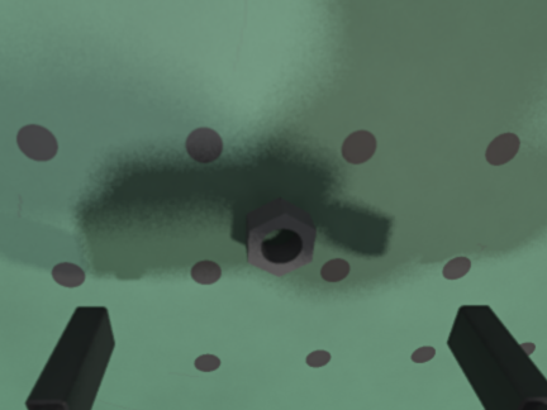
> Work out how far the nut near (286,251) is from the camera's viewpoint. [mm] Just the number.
124
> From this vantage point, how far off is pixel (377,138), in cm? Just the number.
11.6
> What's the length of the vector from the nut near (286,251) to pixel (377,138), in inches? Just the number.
1.7
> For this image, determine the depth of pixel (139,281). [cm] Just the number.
12.7
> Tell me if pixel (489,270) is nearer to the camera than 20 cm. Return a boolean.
true
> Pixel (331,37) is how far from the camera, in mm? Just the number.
102
